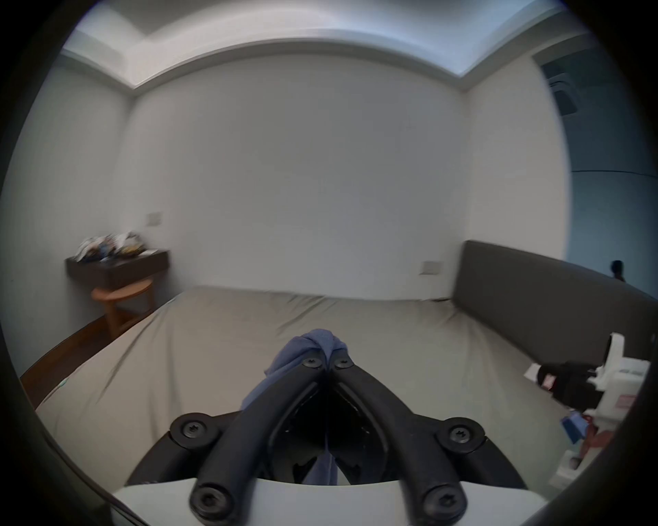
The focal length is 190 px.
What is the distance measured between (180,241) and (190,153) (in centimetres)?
65.8

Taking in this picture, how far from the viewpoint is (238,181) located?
1.112m

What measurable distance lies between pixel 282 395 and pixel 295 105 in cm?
148.6

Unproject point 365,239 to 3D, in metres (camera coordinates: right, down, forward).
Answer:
(0.236, -0.162, 1.244)

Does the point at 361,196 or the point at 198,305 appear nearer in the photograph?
the point at 198,305

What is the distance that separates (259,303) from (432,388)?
3.211 ft

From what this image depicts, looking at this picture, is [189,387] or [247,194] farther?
[247,194]

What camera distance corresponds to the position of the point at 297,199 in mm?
1166

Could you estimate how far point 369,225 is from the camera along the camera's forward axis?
1227mm

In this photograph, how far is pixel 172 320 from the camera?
29.40 inches

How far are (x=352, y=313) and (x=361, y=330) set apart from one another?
18.4cm

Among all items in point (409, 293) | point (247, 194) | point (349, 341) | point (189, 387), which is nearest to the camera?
point (189, 387)

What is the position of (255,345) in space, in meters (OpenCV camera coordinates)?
(-0.305, 0.333, 0.721)

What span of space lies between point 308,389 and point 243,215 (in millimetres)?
1276

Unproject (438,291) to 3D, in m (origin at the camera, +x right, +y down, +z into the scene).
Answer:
(0.848, 0.217, 1.358)

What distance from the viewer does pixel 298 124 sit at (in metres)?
1.053

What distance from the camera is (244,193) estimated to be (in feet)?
3.719

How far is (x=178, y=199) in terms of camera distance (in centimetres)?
109.5

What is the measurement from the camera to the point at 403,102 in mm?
1036

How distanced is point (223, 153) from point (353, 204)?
3.109 ft

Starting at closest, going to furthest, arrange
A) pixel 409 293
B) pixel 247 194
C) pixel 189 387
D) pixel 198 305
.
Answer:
pixel 189 387 → pixel 198 305 → pixel 247 194 → pixel 409 293

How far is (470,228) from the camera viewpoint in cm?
123.2

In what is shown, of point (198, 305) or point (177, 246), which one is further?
point (177, 246)
